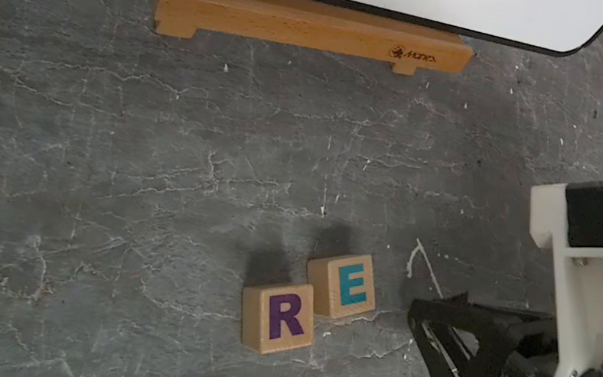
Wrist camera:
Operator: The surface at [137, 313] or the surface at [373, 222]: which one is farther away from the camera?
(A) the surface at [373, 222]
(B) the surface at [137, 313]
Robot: A
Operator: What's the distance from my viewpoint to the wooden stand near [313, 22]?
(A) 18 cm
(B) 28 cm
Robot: B
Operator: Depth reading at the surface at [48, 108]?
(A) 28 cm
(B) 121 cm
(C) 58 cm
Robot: A
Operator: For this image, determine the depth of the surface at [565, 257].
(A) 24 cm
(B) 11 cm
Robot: A
